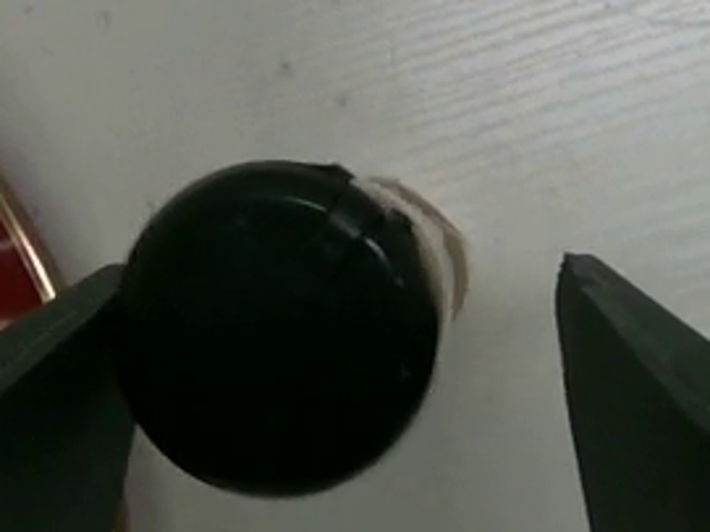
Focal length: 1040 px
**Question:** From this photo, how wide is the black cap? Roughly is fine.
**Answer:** Width-wise, the black cap comes in at 40 mm.

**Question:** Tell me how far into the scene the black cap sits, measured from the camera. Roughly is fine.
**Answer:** From the lens, the black cap is about 123 mm away.

